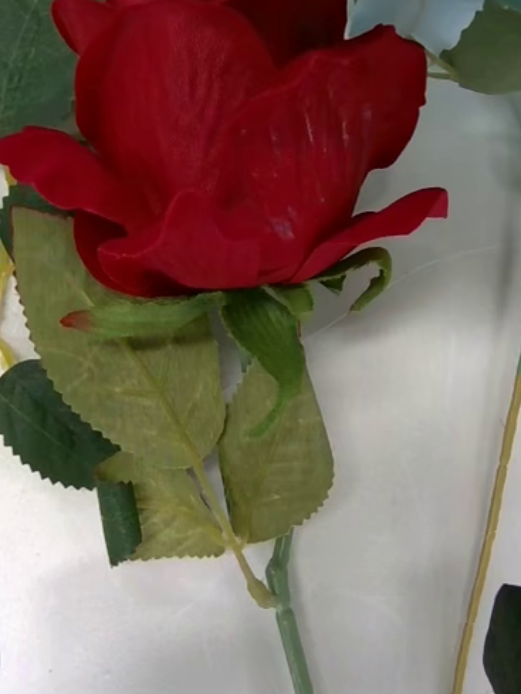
> How far is the red rose @ (226, 144) from me, looking through this camera?
1. 5.8 cm 2. 26.2 cm 3. 9.5 cm 4. 15.8 cm
3
> From the red rose @ (226, 144), how far is the spot at pixel (500, 463)?
1. 8.0 cm 2. 13.4 cm
2
> Note to self: check how much farther the spot at pixel (500, 463) is from the camera than the spot at pixel (514, 43).
1. 4.9 cm 2. 7.7 cm
1
